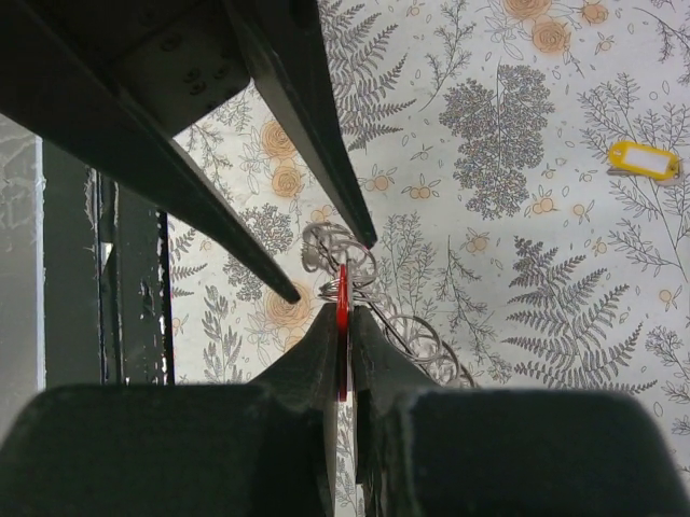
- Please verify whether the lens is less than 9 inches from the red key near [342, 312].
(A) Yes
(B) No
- A
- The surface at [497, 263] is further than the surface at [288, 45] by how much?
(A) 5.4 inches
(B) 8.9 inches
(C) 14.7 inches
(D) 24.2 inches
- B
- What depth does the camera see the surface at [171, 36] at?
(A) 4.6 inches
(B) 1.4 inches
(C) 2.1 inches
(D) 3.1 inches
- A
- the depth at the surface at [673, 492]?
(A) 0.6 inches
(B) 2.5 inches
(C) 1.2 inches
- C
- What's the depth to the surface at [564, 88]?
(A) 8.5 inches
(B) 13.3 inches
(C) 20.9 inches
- B
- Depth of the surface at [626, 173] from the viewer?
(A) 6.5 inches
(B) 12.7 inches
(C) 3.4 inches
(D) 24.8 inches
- B
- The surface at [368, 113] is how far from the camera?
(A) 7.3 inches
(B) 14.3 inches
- B
